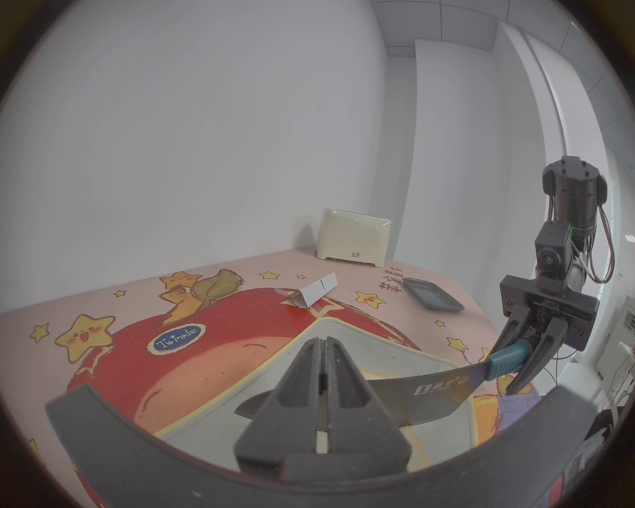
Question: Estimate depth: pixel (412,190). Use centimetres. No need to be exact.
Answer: 115 centimetres.

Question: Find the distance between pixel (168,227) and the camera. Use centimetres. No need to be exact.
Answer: 24 centimetres.

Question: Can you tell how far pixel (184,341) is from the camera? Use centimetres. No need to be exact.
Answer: 14 centimetres.

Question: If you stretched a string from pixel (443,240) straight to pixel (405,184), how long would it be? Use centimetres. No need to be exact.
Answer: 51 centimetres.

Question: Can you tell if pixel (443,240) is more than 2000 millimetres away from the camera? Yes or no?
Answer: No.

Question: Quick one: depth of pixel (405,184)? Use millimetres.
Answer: 1161 millimetres.

